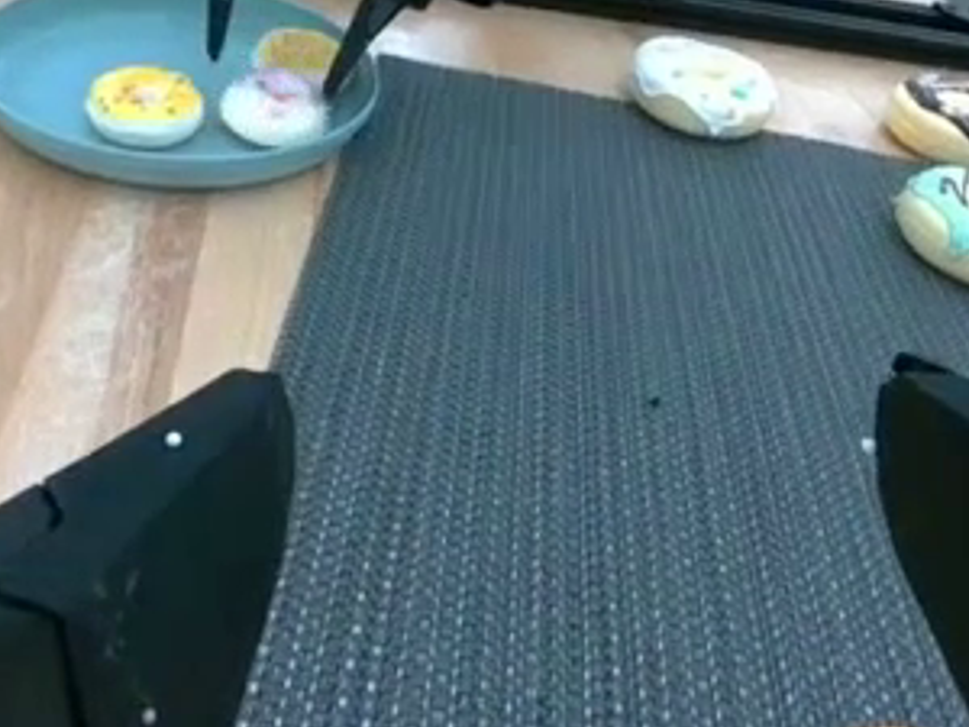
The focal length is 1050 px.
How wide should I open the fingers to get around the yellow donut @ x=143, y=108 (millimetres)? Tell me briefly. Around 47mm across.
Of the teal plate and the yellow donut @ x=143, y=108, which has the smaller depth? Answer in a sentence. The yellow donut is in front.
